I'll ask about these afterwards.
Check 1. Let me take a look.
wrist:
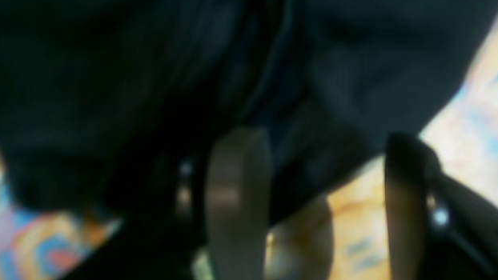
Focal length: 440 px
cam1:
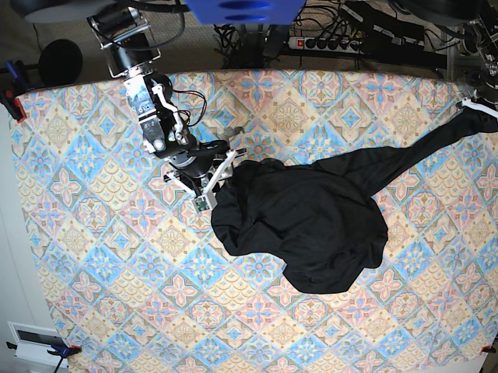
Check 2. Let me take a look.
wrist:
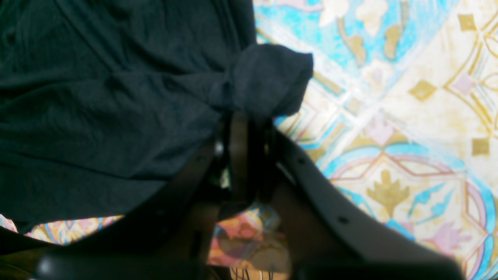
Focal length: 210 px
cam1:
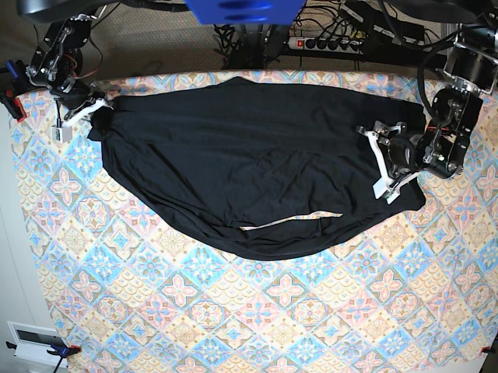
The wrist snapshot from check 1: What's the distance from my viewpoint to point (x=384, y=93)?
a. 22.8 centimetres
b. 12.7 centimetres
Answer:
b
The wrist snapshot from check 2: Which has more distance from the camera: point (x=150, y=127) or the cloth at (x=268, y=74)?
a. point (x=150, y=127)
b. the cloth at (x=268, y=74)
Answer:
a
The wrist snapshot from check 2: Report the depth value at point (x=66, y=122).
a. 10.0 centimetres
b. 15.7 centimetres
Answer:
b
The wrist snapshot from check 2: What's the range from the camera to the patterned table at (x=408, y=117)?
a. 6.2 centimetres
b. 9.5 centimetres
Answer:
b
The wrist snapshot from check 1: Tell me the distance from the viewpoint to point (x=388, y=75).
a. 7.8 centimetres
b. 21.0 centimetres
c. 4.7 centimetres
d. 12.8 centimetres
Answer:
d
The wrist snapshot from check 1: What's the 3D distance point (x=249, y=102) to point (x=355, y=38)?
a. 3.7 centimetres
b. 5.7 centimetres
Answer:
a
